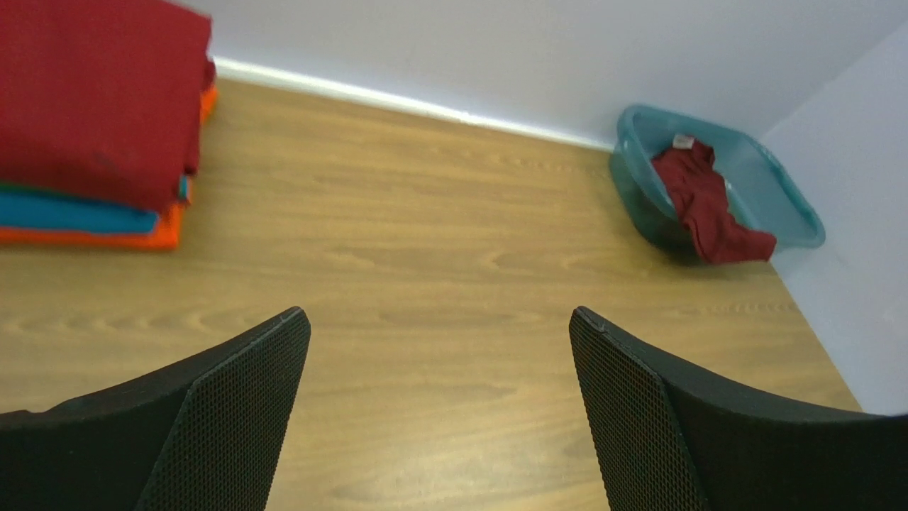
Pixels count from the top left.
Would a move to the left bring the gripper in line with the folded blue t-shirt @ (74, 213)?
yes
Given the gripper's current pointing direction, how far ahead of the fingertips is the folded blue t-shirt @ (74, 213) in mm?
164 millimetres
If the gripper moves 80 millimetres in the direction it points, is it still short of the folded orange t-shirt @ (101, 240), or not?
yes
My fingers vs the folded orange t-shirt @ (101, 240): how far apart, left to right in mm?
281 millimetres to the left
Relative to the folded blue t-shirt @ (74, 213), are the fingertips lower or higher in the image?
lower
